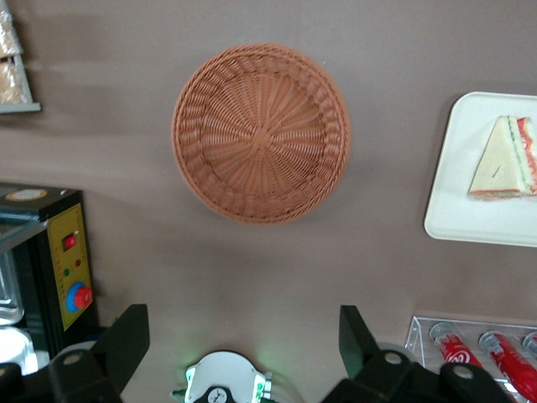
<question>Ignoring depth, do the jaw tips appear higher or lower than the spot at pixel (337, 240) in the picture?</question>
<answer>lower</answer>
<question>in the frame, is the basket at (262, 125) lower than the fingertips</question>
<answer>no</answer>
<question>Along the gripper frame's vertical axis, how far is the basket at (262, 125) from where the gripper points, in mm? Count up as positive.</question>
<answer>123</answer>
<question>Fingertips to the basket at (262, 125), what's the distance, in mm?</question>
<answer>442</answer>
